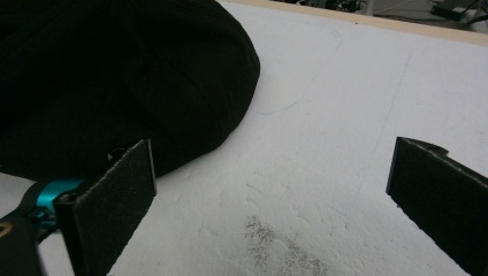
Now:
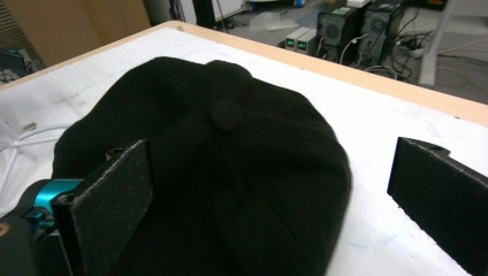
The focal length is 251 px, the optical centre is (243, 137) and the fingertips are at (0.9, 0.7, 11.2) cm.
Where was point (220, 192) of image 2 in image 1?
[127, 58]
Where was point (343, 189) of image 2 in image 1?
[243, 57]
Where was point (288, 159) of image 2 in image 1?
[188, 28]
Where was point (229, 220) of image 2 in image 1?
[137, 78]
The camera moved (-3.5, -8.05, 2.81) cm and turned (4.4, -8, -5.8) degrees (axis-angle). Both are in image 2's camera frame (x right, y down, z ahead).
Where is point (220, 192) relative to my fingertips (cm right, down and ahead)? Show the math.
In image 1: (127, 58)
Lens distortion: small
Corrected for the turn = (127, 58) rotated by (-4.4, 8, 5.8) degrees = (176, 73)
Disparity in y = 73 - 192 = -119 px
Pixels from centre = 73 - 137 = -64 px
Depth = (focal length * move down - pixels from centre * move ahead) / disparity = (251 * (-8.05) - (-64) * 2.81) / (-119) = (-2020.55 - (-179.84)) / (-119) = -1840.71 / (-119) = 15.5 cm
Right of the camera = (x - centre x) * depth / focal length = (220 - 243) * 15.5 / 251 = -1.4 cm
Down from the camera = (y - centre y) * depth / focal length = (192 - 137) * 15.5 / 251 = 3.4 cm
Offset = (right, down, depth) - fingertips = (-1.4, 3.4, 15.5) - (0.9, 0.7, 11.2) = (-2.3, 2.7, 4.3) cm
Would the fingertips close on that exact spot? no
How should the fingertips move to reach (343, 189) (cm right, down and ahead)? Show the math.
In image 1: (243, 57)
Lens distortion: small
Corrected for the turn = (243, 57) rotated by (-4.4, 8, 5.8) degrees = (285, 79)
Disparity in y = 79 - 189 = -110 px
Pixels from centre = 79 - 137 = -58 px
Depth = (focal length * move down - pixels from centre * move ahead) / disparity = (251 * (-8.05) - (-58) * 2.81) / (-110) = (-2020.55 - (-162.98)) / (-110) = -1857.57 / (-110) = 16.9 cm
Right of the camera = (x - centre x) * depth / focal length = (343 - 243) * 16.9 / 251 = 6.7 cm
Down from the camera = (y - centre y) * depth / focal length = (189 - 137) * 16.9 / 251 = 3.5 cm
Offset = (right, down, depth) - fingertips = (6.7, 3.5, 16.9) - (0.9, 0.7, 11.2) = (5.8, 2.8, 5.7) cm
Would the fingertips close on that exact spot? no
